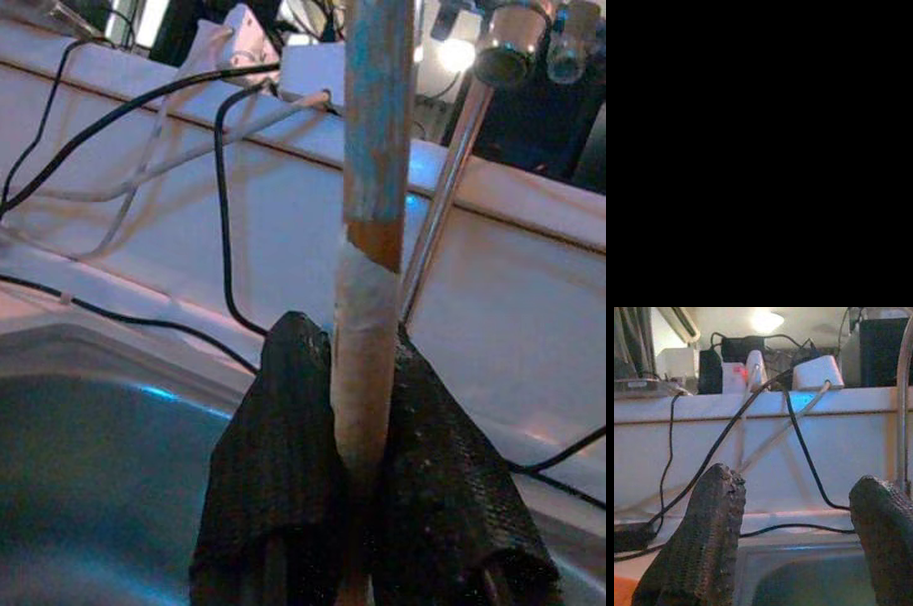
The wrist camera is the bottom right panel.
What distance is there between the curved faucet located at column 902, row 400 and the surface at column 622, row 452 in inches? 17.5 inches
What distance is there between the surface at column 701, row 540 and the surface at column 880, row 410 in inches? 19.8 inches
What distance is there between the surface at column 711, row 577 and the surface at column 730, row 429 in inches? 18.4 inches
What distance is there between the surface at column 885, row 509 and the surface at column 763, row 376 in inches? 19.1 inches
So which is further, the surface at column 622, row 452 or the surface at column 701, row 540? The surface at column 622, row 452
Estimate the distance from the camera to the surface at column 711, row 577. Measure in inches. 2.5 inches
